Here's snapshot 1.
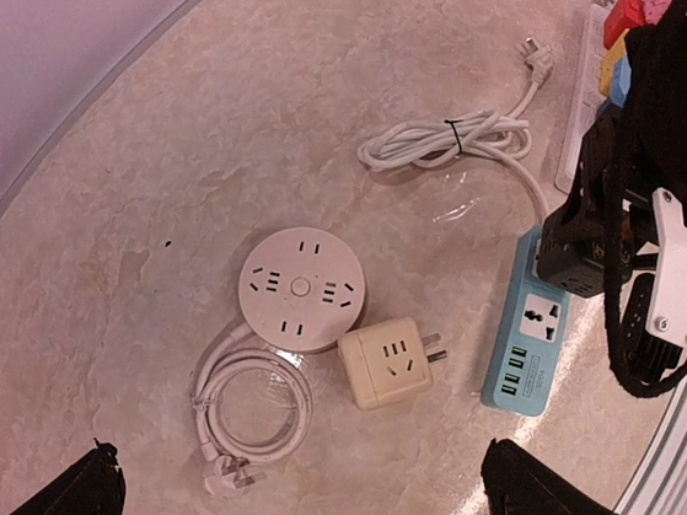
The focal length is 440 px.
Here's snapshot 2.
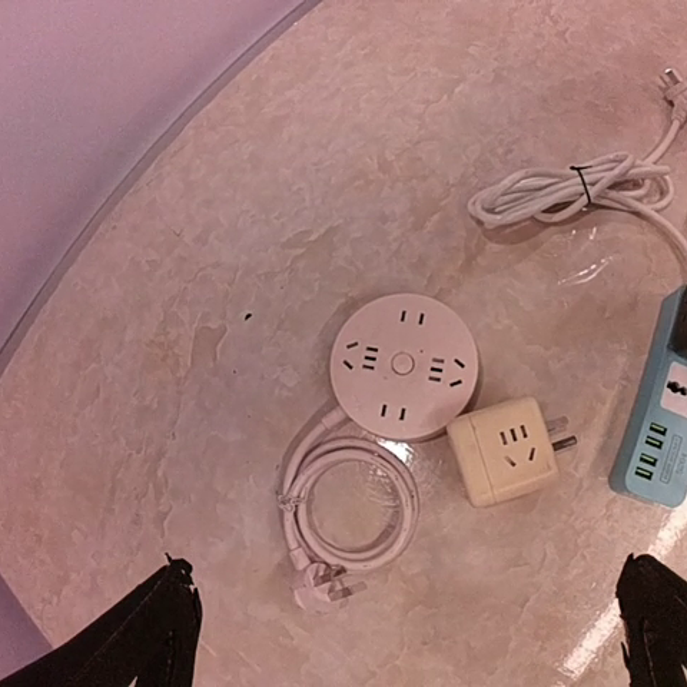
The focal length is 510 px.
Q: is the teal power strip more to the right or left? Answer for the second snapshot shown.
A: right
